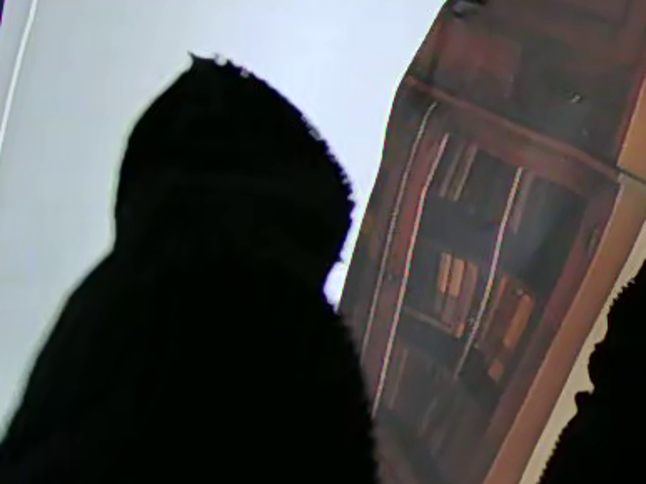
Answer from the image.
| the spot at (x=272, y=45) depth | 47 inches |
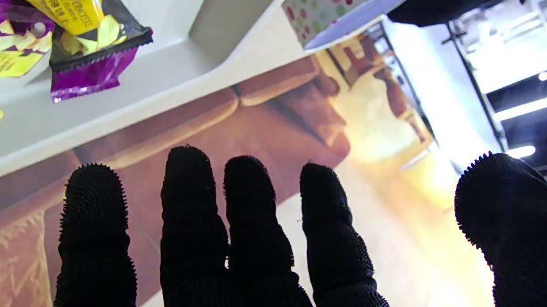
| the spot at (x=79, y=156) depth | 29 inches |
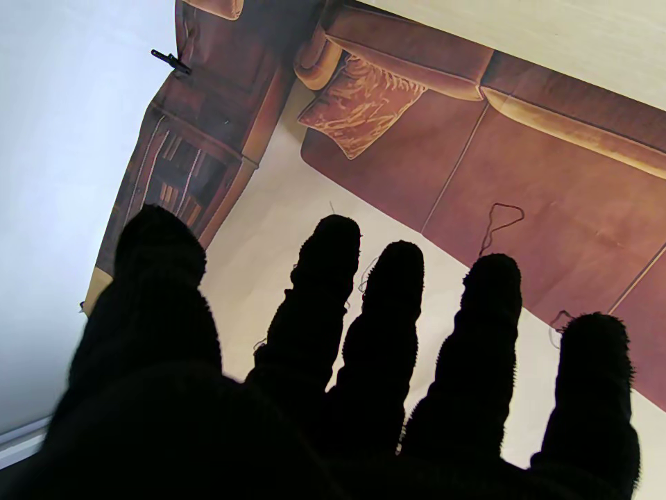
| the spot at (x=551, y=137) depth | 25 inches |
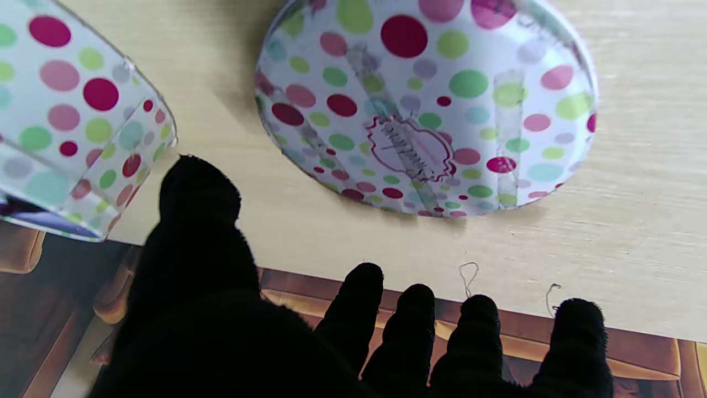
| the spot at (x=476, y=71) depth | 3 inches |
